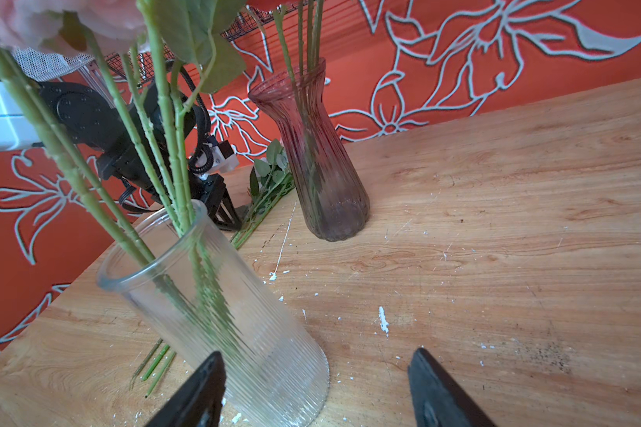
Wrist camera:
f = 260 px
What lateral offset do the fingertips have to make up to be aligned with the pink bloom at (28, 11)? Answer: Left by 108mm.
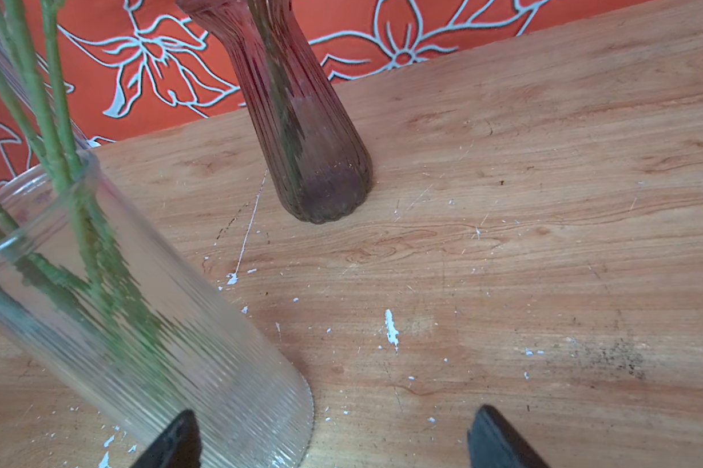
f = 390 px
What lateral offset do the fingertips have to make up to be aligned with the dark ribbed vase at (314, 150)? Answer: Left by 17mm.
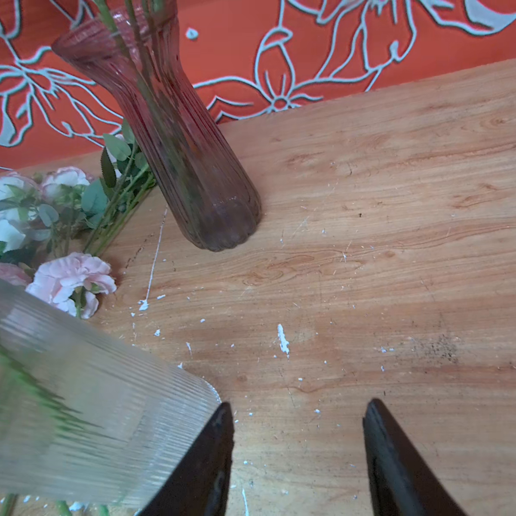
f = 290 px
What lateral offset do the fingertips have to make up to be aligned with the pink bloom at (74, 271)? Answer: Left by 251mm.
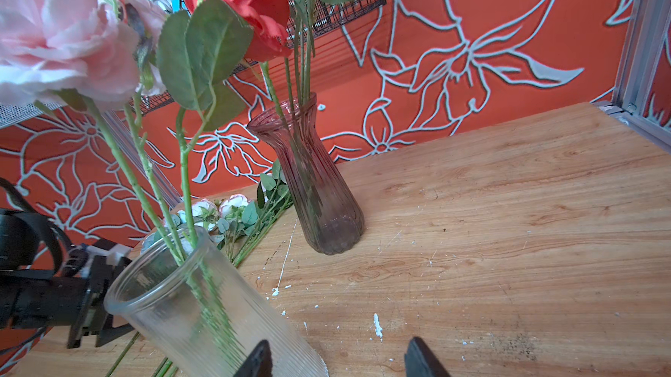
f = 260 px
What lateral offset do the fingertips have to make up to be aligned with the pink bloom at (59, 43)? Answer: Left by 124mm.
